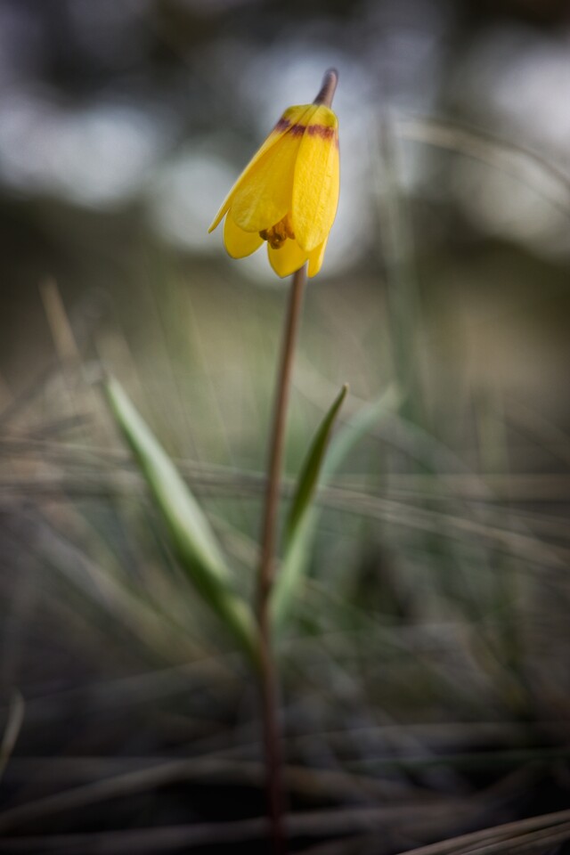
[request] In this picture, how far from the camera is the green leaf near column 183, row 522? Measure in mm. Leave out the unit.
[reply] 115
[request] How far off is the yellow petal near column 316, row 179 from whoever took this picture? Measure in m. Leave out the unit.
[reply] 0.098
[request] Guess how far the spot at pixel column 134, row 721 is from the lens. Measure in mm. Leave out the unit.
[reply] 156
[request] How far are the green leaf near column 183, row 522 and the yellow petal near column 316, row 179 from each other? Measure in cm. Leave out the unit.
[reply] 5.4
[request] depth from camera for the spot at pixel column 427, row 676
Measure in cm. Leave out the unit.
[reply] 14.7
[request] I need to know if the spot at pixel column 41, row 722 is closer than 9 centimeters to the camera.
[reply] nope
